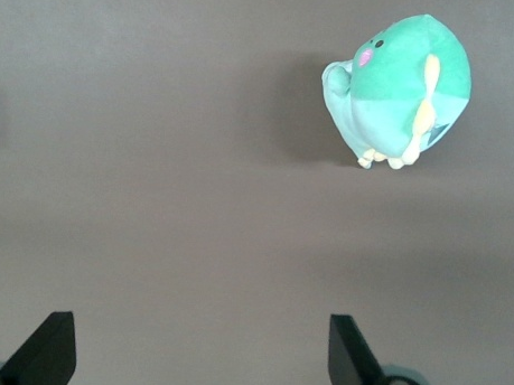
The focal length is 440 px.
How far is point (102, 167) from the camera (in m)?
0.573
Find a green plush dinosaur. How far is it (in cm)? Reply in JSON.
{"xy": [394, 99], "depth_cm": 36.7}
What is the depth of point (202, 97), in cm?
55.1
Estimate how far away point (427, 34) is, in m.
0.364
